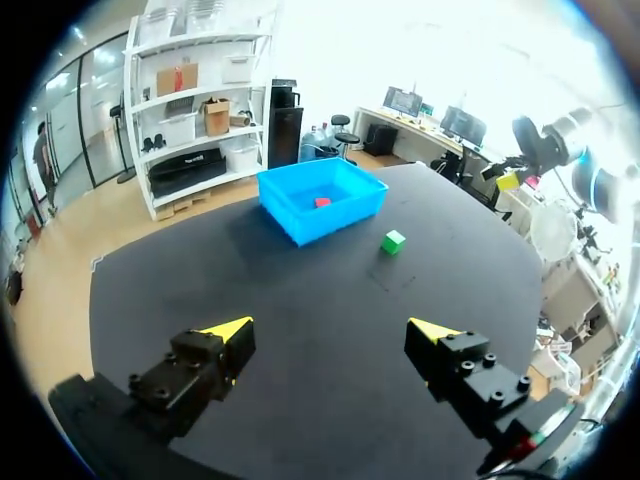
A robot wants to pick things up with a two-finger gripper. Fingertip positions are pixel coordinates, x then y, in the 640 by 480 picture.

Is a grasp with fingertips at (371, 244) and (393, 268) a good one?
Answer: No

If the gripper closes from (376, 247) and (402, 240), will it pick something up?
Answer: Yes

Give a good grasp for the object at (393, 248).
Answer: [[376, 237], [400, 258]]

